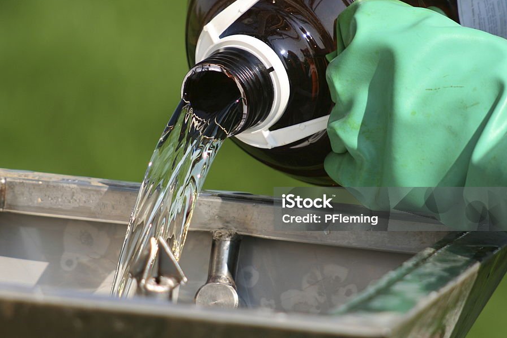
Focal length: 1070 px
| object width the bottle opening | 4.4 cm |
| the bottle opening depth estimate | 57.6 cm |
